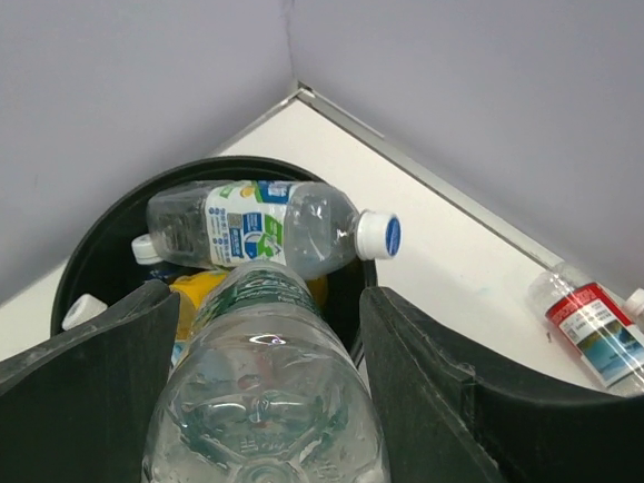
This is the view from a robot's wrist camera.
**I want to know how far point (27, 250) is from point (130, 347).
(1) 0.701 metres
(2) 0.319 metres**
(1)

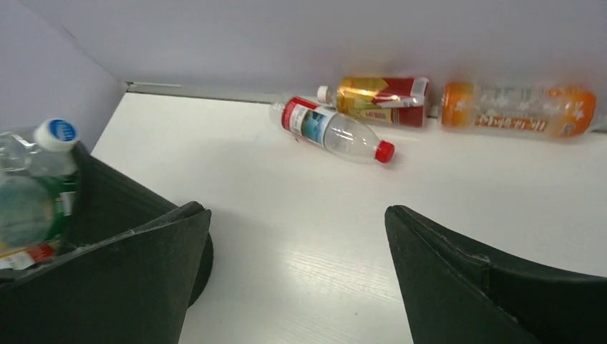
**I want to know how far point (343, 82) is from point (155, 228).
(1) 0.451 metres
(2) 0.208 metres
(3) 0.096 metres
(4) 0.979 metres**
(1)

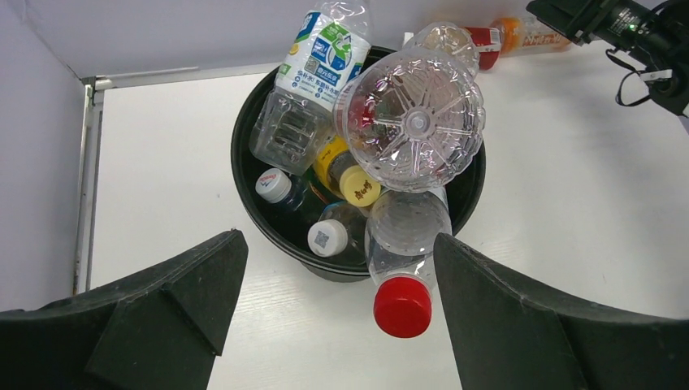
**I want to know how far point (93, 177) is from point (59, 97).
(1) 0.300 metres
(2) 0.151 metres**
(2)

